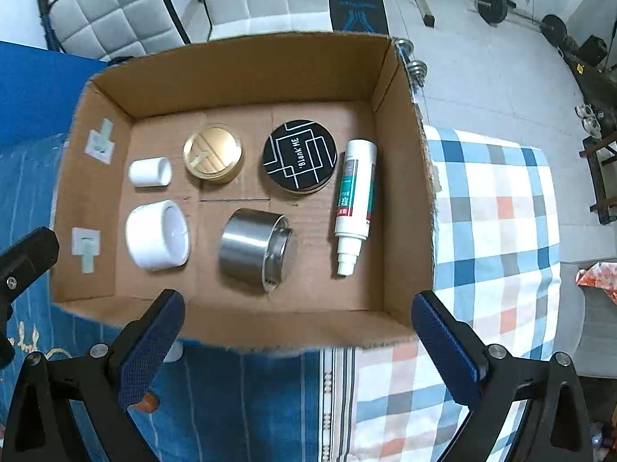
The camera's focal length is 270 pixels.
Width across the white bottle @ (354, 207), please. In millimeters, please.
31
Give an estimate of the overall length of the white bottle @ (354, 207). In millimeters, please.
129
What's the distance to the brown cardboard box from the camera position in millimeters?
261
